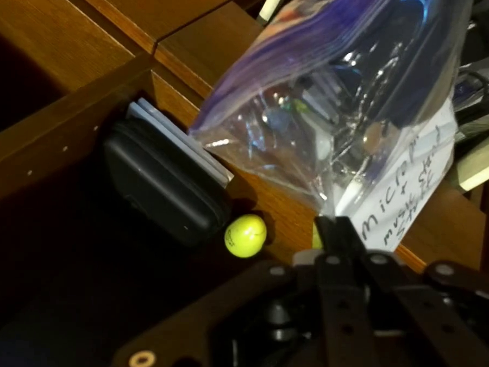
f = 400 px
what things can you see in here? plastic bag, black case, yellow-green ball, paper note, wooden drawer
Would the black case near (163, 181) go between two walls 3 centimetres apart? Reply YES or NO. NO.
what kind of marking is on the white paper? black handwriting
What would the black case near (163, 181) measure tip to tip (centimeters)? 11.5
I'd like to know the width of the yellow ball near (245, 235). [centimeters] 4.5
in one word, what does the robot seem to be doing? tidying
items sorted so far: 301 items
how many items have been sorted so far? 301 items
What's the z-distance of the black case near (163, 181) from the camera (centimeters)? 31.6
